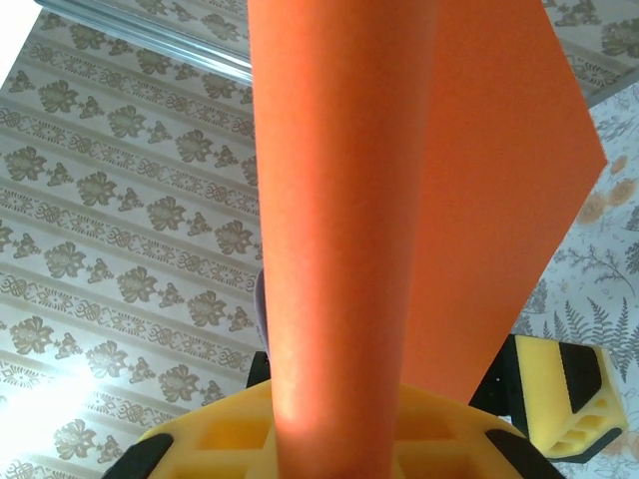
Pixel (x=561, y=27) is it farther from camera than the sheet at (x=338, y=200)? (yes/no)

yes

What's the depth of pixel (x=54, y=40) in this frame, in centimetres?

73.8 cm from the camera.

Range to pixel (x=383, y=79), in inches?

About 1.5 in.

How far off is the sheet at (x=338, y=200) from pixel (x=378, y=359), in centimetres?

roughly 2.0 cm

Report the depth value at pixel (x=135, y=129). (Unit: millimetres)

I'd estimate 743 mm.

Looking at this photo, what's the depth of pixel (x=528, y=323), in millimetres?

It's 488 mm away.

